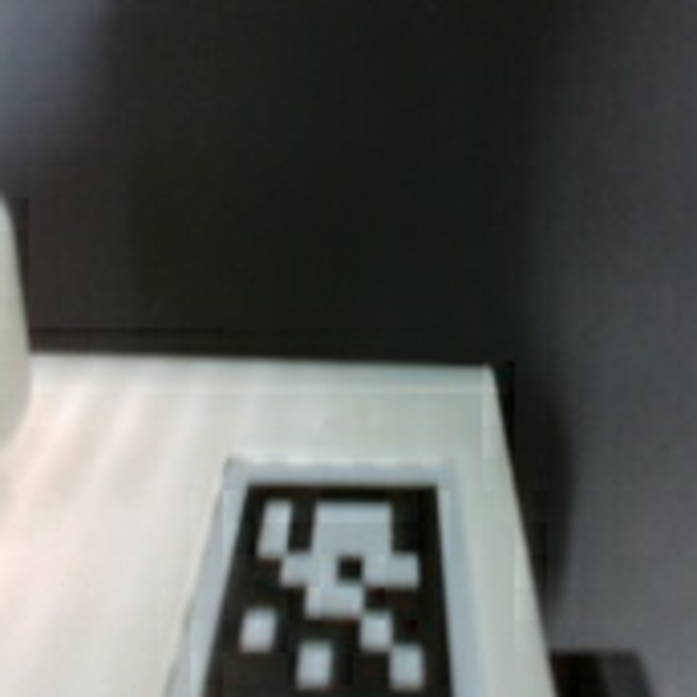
[request] 7 inches — is pixel [690, 176] closer than that to the camera?
[reply] yes
[request] How far does the camera sit from pixel [216, 135] in inches?
[reply] 3.0 inches
[request] Range to pixel [674, 46] in inches?
[reply] 2.7 inches
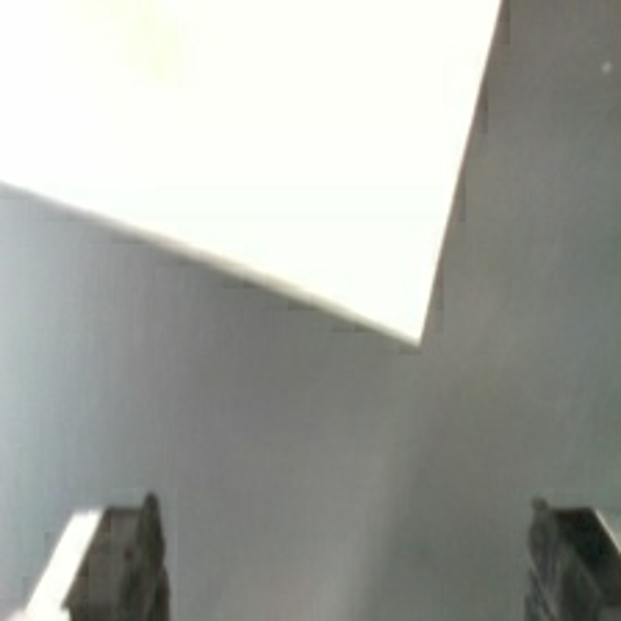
[request] 2.8 inches — is pixel [605, 397] closer than that to the camera?
[reply] no
[request] How far does the camera sit from pixel [519, 381] in inches?
[reply] 6.1 inches
[request] Range to pixel [555, 181] in inches?
[reply] 5.5 inches
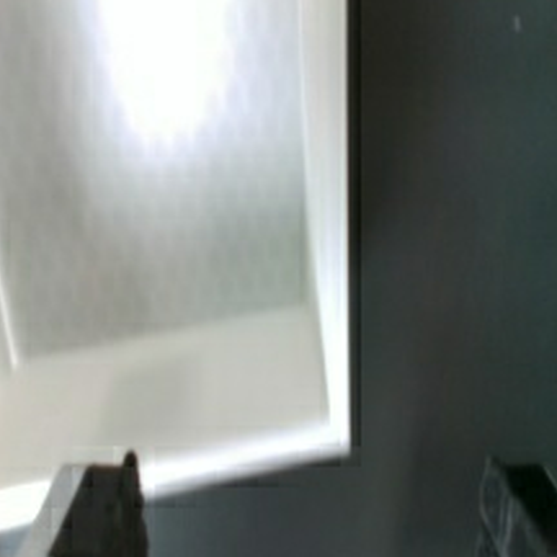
[request] 2.5 inches — is pixel [109, 238] closer than that to the camera?
[reply] no
[request] How far does the camera sit from pixel [34, 192] in inches?
[reply] 4.8 inches
[request] Range to pixel [367, 47] in inches?
[reply] 4.9 inches
